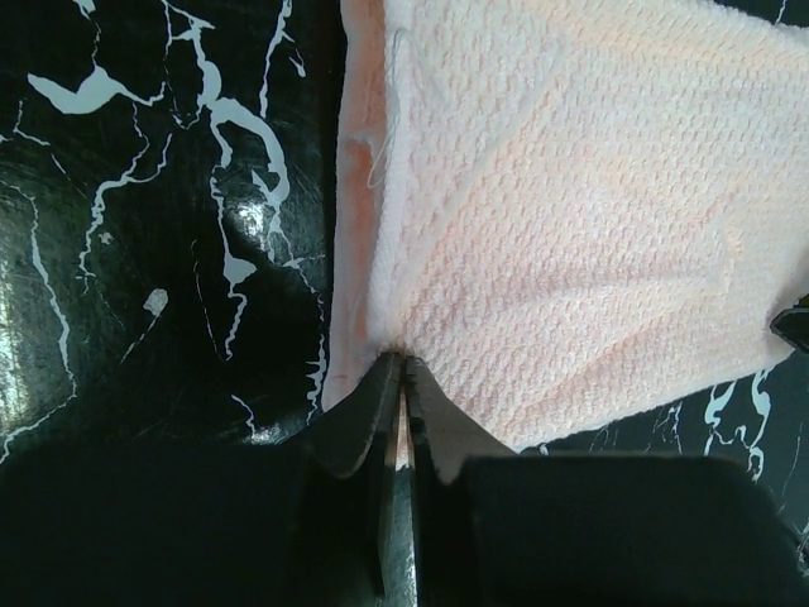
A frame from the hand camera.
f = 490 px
<question>How far the fingers are from the towel seen at (574, 176)? A rough figure will do. Spell it out.</question>
<answer>Eight centimetres.</answer>
